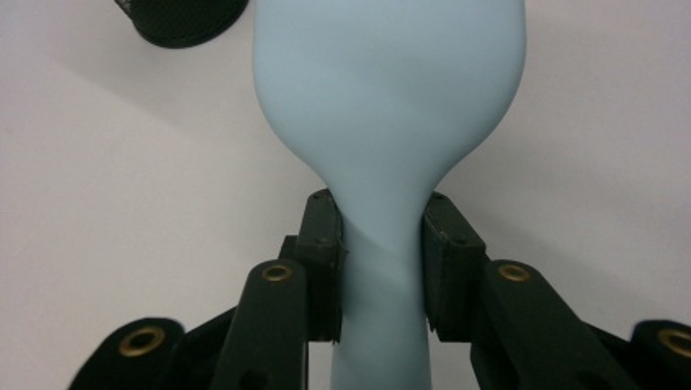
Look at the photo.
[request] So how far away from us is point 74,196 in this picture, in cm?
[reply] 19.6 centimeters.
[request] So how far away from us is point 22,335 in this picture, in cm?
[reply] 17.2 centimeters.
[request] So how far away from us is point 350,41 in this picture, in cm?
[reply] 6.7 centimeters.
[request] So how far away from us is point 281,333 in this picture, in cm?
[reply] 5.2 centimeters.
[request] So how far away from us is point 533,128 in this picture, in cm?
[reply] 17.2 centimeters.
